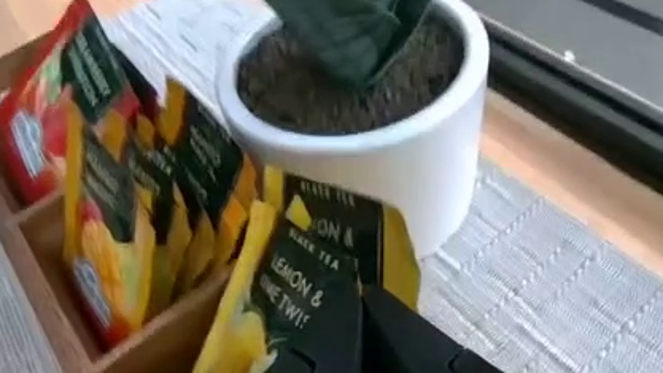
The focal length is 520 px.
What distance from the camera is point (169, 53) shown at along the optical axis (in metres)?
0.327

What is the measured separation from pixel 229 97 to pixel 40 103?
3.87 inches

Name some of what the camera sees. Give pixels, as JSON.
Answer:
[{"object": "yellow tea packets", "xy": [275, 310]}]

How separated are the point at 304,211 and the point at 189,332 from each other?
0.181ft

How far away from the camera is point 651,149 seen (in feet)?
0.678

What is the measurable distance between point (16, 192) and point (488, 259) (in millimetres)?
195

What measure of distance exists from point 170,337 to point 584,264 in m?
0.150

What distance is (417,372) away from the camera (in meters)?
0.066

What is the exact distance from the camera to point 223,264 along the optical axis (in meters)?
0.157

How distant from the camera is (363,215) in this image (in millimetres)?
122

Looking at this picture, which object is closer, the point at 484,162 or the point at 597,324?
the point at 597,324

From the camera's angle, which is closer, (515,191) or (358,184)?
(358,184)

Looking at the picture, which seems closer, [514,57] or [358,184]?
[358,184]

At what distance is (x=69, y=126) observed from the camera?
17.9 cm

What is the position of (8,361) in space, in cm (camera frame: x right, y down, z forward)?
(-13.0, 7.0, 19.8)

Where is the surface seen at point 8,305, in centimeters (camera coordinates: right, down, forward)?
(-14.1, 5.2, 21.6)

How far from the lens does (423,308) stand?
0.627 feet

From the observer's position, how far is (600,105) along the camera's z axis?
22.4 cm
